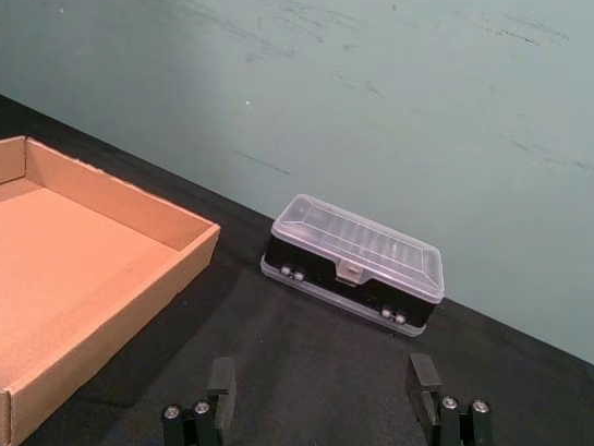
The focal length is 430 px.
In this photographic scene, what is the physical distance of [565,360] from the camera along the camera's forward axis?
426 millimetres

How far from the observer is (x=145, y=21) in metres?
0.73

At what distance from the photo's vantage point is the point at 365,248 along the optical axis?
38.2 centimetres

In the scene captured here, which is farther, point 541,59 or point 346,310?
point 541,59

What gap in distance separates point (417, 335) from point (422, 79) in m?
0.40

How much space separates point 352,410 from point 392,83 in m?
0.50

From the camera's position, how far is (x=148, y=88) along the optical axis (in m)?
0.78

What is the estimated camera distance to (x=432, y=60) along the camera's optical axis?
2.011ft

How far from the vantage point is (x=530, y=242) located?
65.8 centimetres

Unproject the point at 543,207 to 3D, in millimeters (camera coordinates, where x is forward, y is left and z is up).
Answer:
(634, -362, 22)

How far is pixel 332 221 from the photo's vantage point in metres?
0.40

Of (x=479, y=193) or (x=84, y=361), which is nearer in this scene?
(x=84, y=361)

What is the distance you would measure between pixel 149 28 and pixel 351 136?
399mm

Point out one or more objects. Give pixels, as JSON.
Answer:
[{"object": "clear lid", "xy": [355, 264]}]

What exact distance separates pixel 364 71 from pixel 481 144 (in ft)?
0.67

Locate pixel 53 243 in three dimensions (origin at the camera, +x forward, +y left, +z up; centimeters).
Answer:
(32.6, 18.7, -1.6)

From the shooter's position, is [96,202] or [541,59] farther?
[541,59]

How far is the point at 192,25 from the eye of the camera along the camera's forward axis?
27.90 inches
